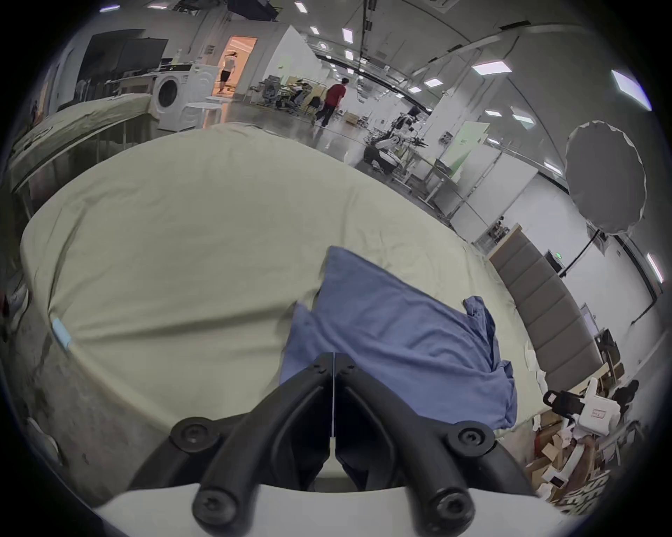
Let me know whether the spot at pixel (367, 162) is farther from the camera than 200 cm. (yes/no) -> Yes
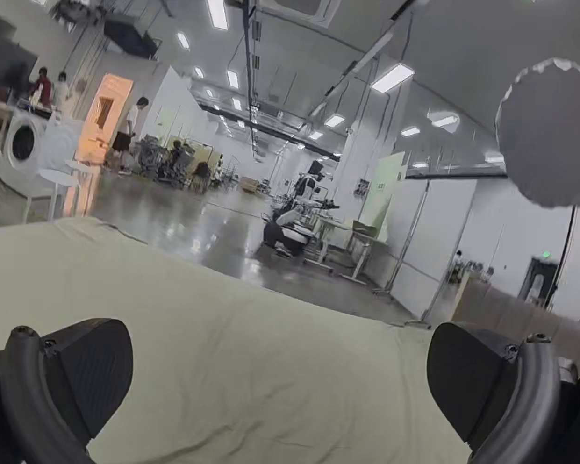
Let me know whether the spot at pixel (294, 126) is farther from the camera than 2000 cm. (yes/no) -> No
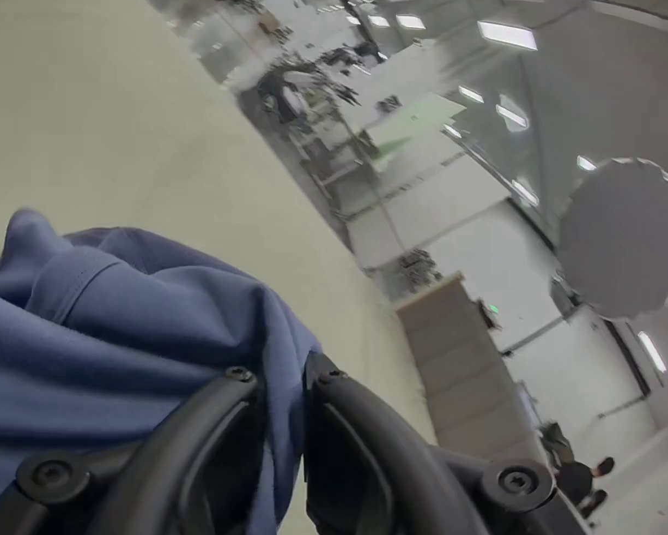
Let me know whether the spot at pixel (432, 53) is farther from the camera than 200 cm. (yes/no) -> Yes
